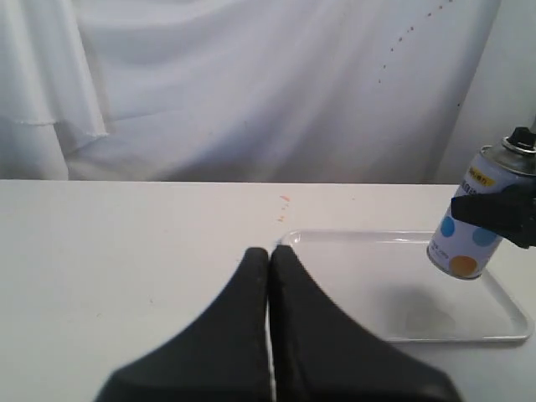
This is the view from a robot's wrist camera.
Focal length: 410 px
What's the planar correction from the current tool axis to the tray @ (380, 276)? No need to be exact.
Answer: right: 15 cm / down: 23 cm
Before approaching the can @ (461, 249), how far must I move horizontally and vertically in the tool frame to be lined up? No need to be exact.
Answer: right: 19 cm / down: 13 cm
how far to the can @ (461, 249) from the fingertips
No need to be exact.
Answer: 35 cm
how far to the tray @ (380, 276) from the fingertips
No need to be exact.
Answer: 45 cm
